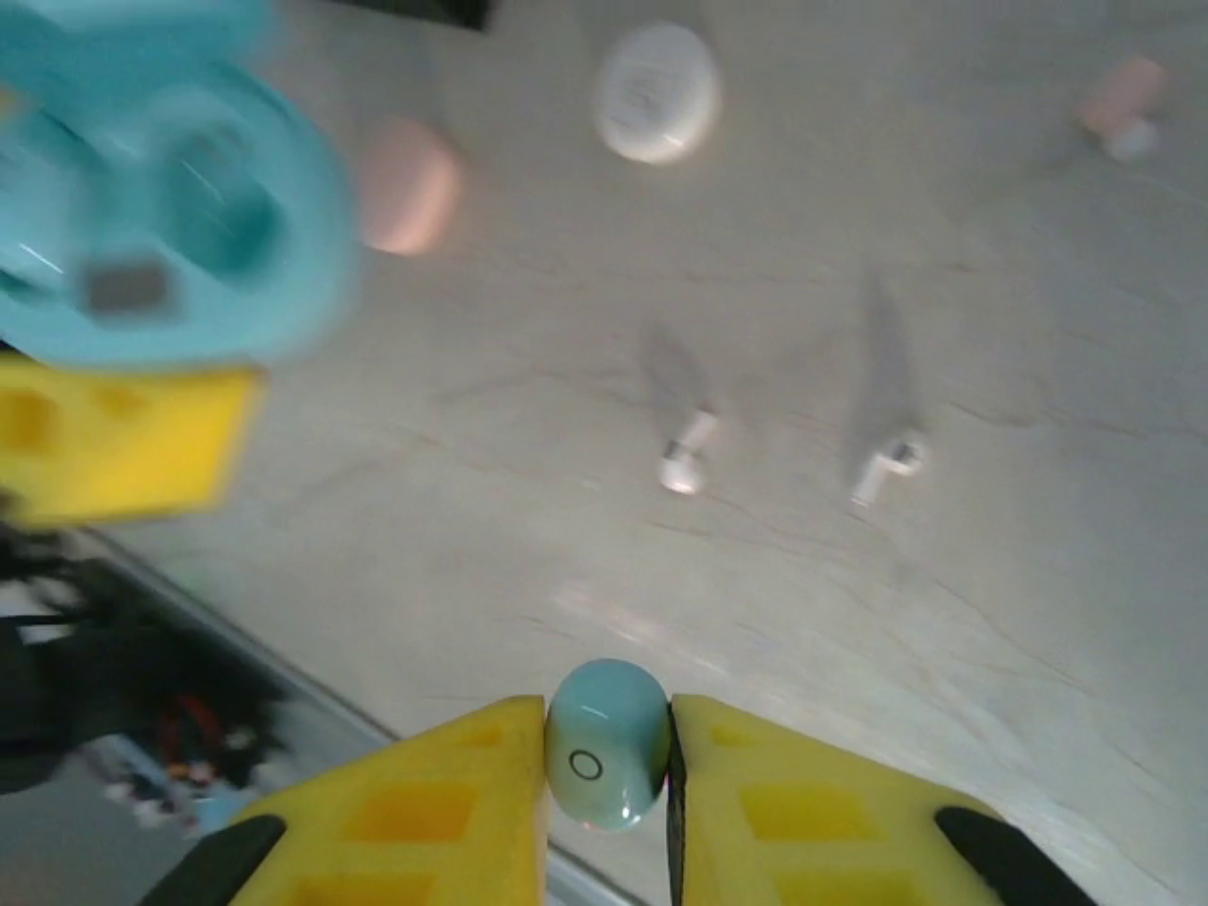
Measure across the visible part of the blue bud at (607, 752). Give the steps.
Actual size ≈ 1.9 cm
Edge pixels: (607, 659), (607, 829)
Apparent size = 829 − 659 = 170 px
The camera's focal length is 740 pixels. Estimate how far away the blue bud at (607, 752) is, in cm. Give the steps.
Distance from the camera = focal length × actual size / apparent size = 740 × 1.9 / 170 = 8.3 cm
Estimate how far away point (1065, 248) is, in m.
0.232
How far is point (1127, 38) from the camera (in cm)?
22.3
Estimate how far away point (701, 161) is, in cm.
28.8
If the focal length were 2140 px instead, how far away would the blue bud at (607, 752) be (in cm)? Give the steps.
Distance from the camera = focal length × actual size / apparent size = 2140 × 1.9 / 170 = 23.9 cm
